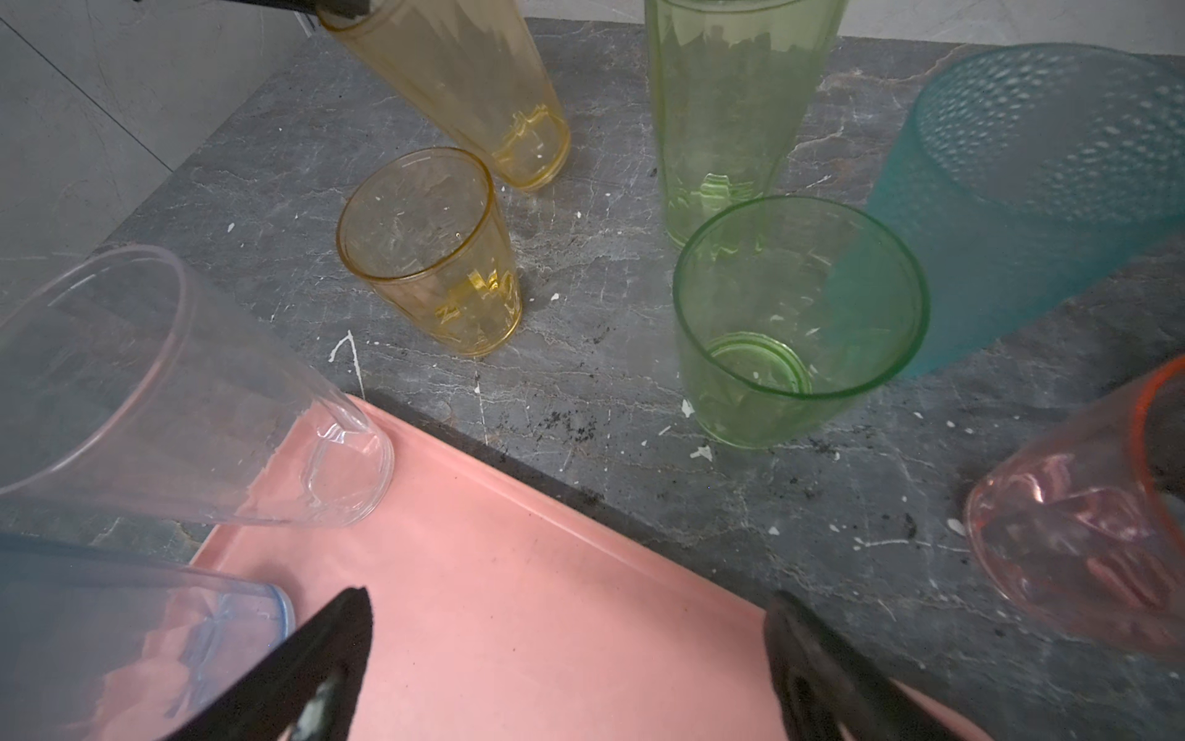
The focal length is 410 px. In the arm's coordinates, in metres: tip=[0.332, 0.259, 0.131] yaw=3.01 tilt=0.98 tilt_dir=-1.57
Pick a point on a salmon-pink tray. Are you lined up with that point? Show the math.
Salmon-pink tray: pixel (545, 631)
Spot straight below the gripper: (607, 609)
Offset right in the picture ≈ -0.029 m
Offset up in the picture ≈ -0.008 m
Picture right, in the arm's axes = (cos(yaw), sin(yaw)) = (cos(3.01), sin(3.01)) = (-0.991, 0.131)
Picture up, in the arm's axes = (-sin(yaw), cos(yaw)) = (-0.131, -0.991)
Move = offset right · picture right + offset up · picture up = -0.029 · (-0.991, 0.131) + (-0.008) · (-0.131, -0.991) = (0.030, 0.004) m
New position = tip + move = (0.332, 0.259) + (0.030, 0.004) = (0.362, 0.263) m
Length of the move = √(0.030² + 0.004²) = 0.030 m
Lined up (within 0.02 m)? 0.030 ≥ 0.02, so no
